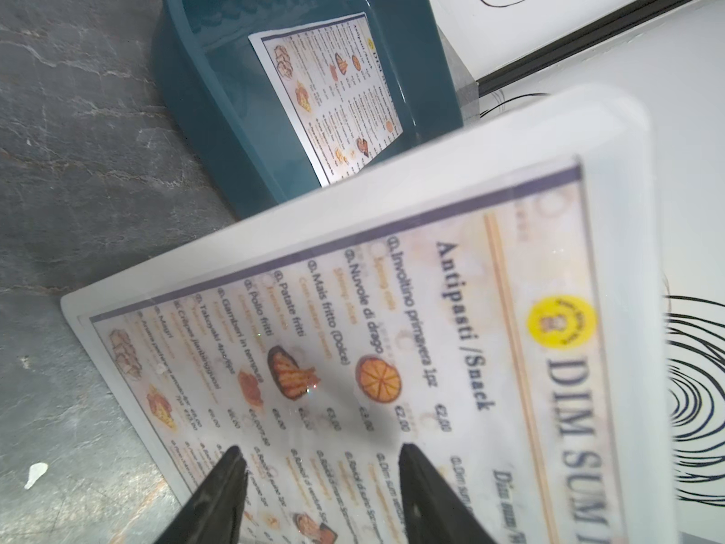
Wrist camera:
The alignment correction needed for the DIM SUM INN menu near column 422, row 331 in the end effector's frame is 0.03 metres right and 0.04 metres up.
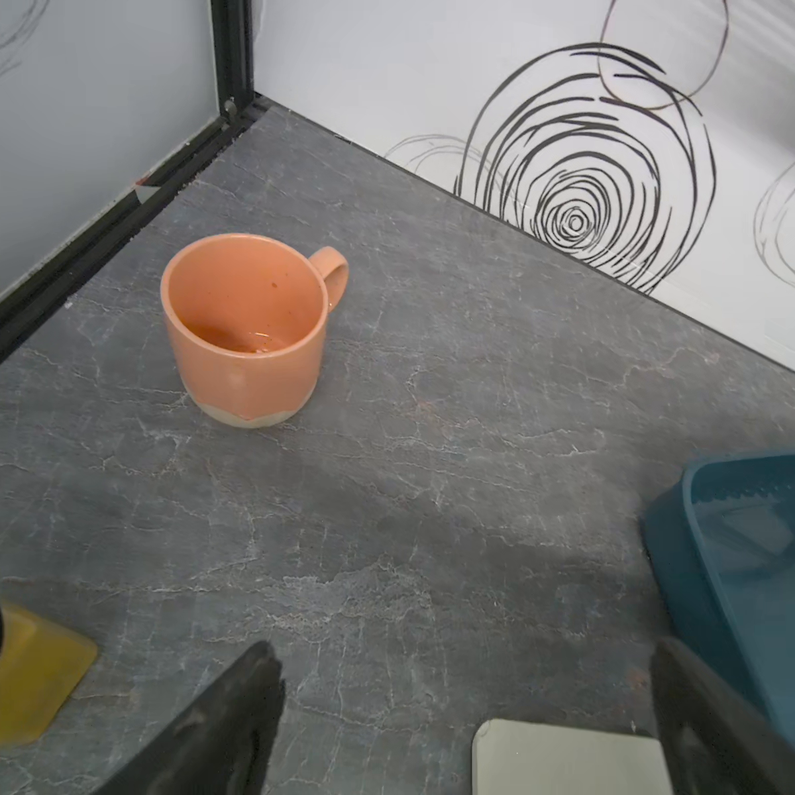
The alignment correction needed for the orange mug near column 249, row 296 in the end effector's frame is 0.15 metres left and 0.01 metres up.
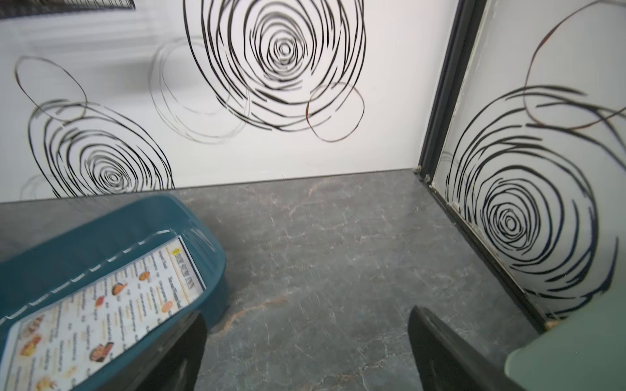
The alignment correction needed for the DIM SUM INN menu near column 70, row 338 in the end effector's frame is 0.28 metres left and 0.17 metres down.
